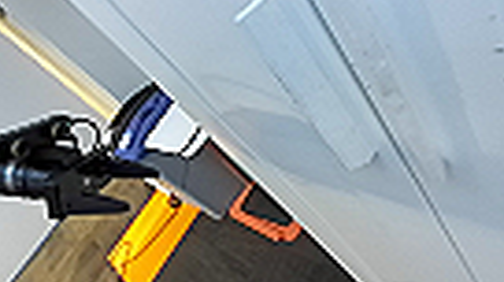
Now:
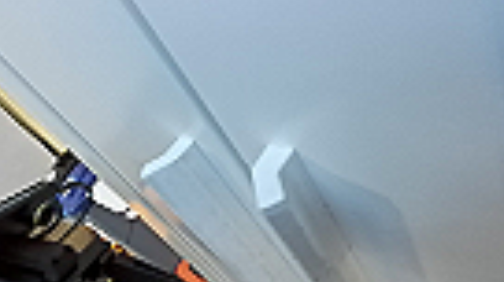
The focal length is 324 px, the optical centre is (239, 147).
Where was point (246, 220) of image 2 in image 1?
[309, 58]
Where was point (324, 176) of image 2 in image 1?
out of view
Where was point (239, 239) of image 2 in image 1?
[304, 74]
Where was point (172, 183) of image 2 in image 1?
[256, 24]
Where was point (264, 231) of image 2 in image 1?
[323, 67]
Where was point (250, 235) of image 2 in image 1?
[312, 71]
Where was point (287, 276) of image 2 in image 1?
[341, 110]
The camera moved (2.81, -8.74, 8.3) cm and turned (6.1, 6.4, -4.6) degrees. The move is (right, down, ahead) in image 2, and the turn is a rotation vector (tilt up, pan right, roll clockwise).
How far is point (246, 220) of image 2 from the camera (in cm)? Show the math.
Same point in image 1: (309, 58)
Lens distortion: small
Corrected for the turn = (309, 58) rotated by (-6.1, -6.4, 4.6) degrees = (276, 100)
Shift in y = 100 - 220 = -120 px
Pixels from centre = 100 - 147 = -47 px
Depth = (focal length * move down - pixels from centre * move ahead) / shift = (324 * (-8.74) - (-47) * 8.3) / (-120) = (-2831.76 - (-390.1)) / (-120) = -2441.66 / (-120) = 20.3 cm
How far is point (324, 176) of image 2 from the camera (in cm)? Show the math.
Same point in image 1: out of view, so can't triangulate
Depth by eye ≈ 13.3 cm
